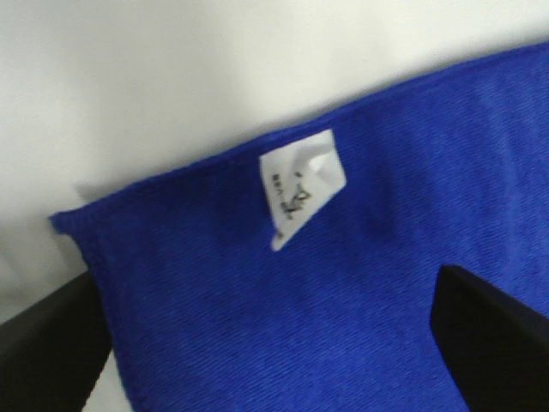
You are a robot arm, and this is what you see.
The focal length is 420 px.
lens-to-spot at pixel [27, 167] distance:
10.9 cm.
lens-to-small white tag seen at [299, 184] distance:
11.9 cm.
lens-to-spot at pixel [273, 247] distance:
13.1 cm.
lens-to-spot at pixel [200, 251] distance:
12.4 cm.
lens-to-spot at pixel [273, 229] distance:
12.9 cm.
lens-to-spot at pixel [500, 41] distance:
14.5 cm.
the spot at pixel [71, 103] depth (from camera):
10.9 cm.
